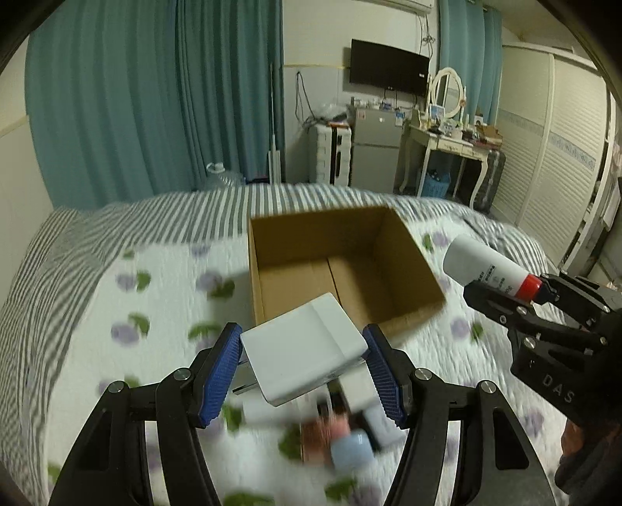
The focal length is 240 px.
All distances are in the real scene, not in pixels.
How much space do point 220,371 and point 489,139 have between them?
245.8 centimetres

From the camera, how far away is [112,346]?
0.24 m

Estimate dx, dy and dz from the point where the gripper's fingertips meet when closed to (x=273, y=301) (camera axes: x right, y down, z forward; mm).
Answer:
(-44, 17, 227)

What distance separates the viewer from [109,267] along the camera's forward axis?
0.34m

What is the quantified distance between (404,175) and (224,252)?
7.110ft

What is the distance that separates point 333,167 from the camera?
1716 mm

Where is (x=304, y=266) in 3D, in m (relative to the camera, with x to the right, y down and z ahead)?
(0.004, -0.001, 0.401)

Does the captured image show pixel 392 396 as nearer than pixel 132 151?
Yes

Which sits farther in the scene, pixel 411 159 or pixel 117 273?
pixel 411 159

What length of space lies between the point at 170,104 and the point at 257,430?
2151 mm

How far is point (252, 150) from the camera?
6.582ft

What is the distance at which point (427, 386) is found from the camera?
0.07 m

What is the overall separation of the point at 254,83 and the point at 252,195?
5.850ft

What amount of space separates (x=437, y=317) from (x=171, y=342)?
0.41m

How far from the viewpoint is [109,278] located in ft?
1.03

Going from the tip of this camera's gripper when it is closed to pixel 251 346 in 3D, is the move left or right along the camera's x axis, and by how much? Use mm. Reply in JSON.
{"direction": "left", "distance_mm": 23}

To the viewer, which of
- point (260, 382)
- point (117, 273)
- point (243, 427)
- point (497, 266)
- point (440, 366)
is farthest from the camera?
point (117, 273)

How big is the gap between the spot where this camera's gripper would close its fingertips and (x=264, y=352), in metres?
0.03

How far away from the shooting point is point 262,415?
22.4 centimetres

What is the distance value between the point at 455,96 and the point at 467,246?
2414 mm

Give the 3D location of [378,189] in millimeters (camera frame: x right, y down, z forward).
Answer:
(644, -650, 1878)

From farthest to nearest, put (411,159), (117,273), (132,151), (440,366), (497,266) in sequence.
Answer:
(411,159) → (132,151) → (117,273) → (440,366) → (497,266)

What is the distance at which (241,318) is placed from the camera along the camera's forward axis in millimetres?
334

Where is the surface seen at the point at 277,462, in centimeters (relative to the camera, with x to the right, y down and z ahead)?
(-2.9, 22.6, 20.7)

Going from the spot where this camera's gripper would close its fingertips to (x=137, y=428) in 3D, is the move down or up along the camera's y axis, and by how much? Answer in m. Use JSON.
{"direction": "down", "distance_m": 0.021}

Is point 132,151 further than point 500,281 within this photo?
Yes

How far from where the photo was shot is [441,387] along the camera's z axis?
6.4 cm
